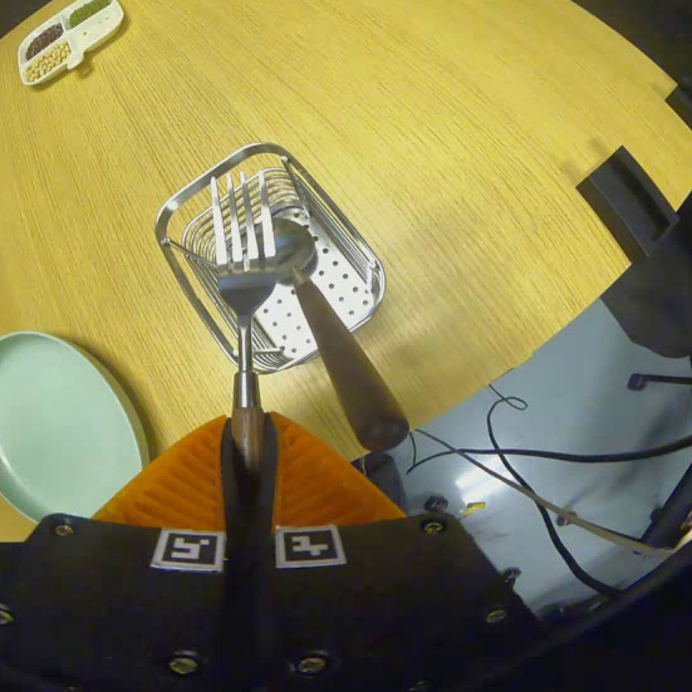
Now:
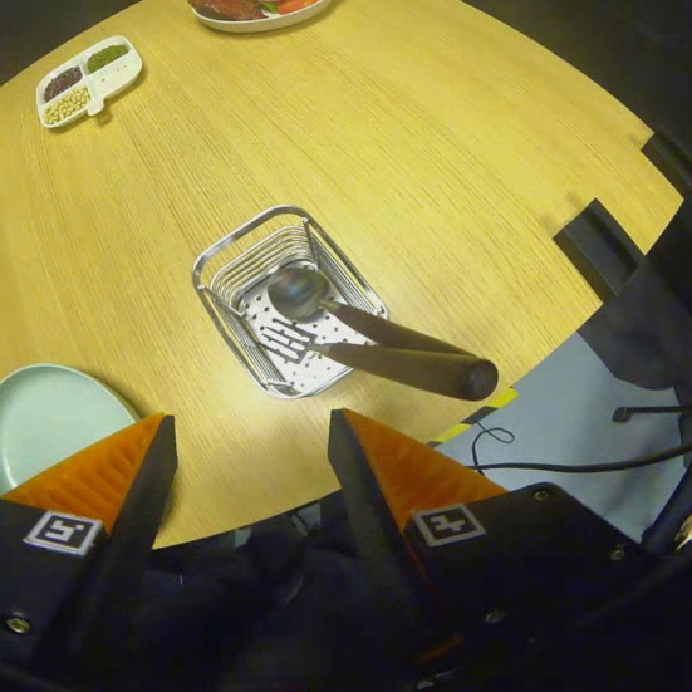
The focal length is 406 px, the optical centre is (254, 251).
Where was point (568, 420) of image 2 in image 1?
[582, 385]
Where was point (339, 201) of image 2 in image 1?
[334, 141]
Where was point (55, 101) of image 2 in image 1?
[36, 58]
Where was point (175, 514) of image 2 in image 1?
hidden
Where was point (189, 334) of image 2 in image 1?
[171, 294]
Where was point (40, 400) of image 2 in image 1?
[24, 369]
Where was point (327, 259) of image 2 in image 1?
[315, 205]
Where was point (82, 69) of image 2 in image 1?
[63, 25]
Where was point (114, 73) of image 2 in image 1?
[96, 26]
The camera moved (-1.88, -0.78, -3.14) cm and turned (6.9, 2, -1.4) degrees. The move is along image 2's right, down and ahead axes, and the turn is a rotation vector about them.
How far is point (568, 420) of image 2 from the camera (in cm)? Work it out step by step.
Same point in image 1: (582, 385)
Lens distortion: too large to triangulate
Depth by eye ≈ 72.0 cm
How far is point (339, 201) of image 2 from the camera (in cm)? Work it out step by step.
Same point in image 1: (334, 141)
Lens distortion: too large to triangulate
Depth by eye ≈ 31.6 cm
